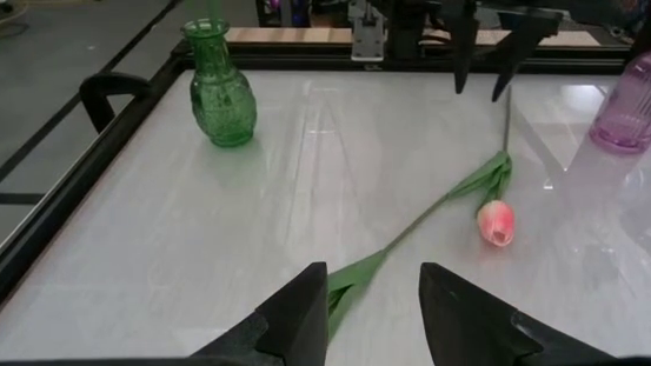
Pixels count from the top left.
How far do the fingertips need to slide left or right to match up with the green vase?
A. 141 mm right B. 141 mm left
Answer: B. 141 mm left
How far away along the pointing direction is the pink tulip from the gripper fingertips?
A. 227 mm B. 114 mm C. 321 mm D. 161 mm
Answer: A. 227 mm
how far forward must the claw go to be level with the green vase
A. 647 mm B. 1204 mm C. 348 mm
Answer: C. 348 mm
